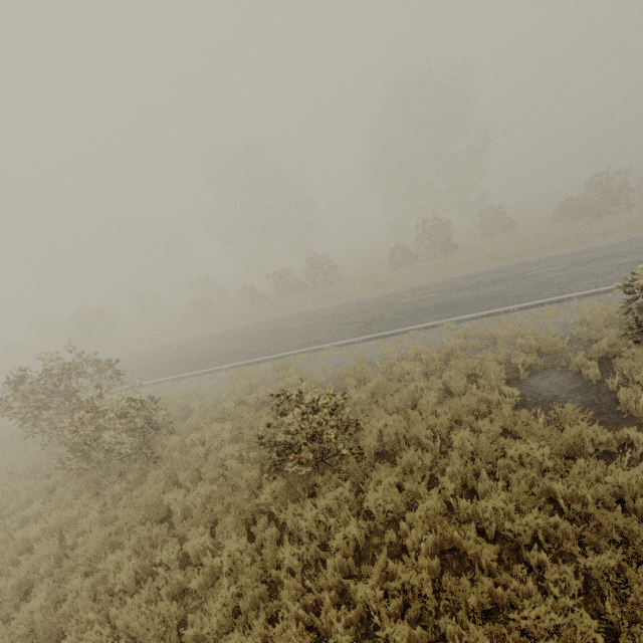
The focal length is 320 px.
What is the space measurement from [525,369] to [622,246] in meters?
12.2

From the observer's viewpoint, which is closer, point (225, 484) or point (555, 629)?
point (555, 629)

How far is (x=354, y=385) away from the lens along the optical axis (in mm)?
9406

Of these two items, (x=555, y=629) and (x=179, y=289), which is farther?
(x=179, y=289)

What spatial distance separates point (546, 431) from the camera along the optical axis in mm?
6016

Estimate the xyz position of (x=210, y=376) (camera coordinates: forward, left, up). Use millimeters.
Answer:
(13664, 4718, -2327)

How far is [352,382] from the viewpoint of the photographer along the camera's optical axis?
377 inches

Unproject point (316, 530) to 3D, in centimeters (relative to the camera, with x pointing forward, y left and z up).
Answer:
(527, 7, -343)

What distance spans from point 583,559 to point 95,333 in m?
30.7

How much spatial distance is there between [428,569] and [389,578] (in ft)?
1.80

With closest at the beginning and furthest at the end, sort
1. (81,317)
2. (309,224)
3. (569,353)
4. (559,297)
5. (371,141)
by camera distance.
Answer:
(569,353) → (559,297) → (81,317) → (371,141) → (309,224)

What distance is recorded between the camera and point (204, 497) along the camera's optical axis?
668 cm

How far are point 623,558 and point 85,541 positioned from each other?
8736 millimetres

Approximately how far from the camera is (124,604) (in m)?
5.11

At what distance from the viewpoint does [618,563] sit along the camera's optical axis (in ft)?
12.8

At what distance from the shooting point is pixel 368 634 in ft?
13.1

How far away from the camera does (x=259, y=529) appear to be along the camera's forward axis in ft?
18.3

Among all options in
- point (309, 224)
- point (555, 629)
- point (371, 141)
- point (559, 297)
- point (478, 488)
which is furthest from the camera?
point (309, 224)

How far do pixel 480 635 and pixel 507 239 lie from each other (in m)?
27.3

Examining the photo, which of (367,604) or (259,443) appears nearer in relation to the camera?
(367,604)

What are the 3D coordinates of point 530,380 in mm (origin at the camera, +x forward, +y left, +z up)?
(8086, -5268, -1478)
